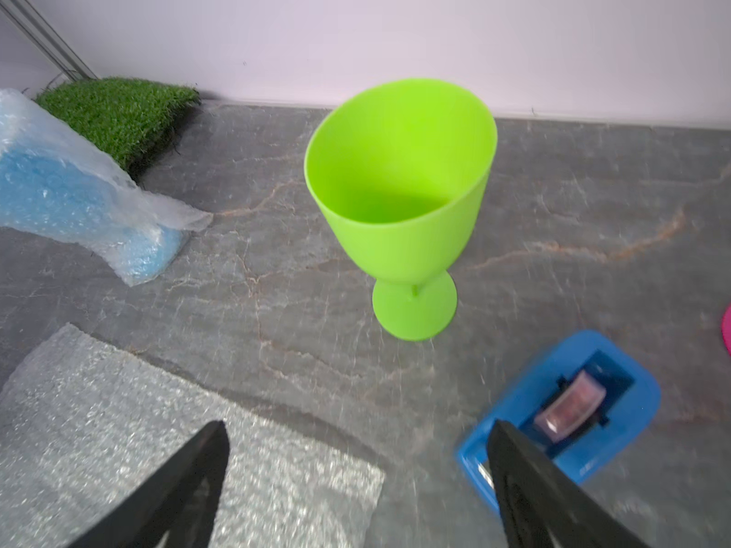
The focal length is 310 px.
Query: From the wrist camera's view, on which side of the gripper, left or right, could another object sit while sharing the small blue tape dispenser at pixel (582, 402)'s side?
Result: Right
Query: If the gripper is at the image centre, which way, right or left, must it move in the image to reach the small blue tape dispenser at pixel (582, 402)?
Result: Right
